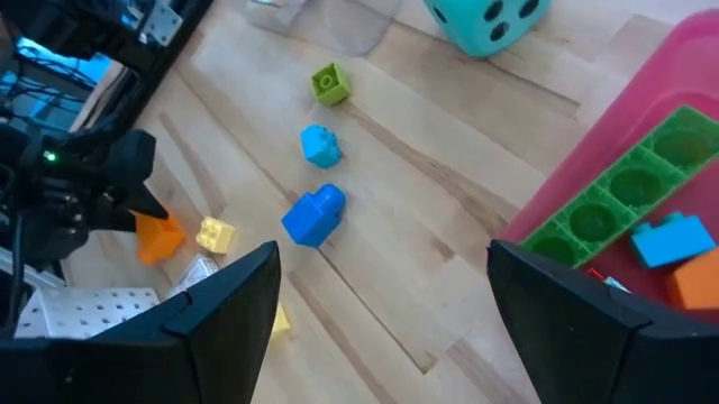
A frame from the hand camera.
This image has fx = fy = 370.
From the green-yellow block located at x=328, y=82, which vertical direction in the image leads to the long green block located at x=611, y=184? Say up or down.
down
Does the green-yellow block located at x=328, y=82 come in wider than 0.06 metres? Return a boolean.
false
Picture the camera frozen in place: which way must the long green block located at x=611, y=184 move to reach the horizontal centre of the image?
left
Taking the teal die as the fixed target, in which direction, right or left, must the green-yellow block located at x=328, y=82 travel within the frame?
right
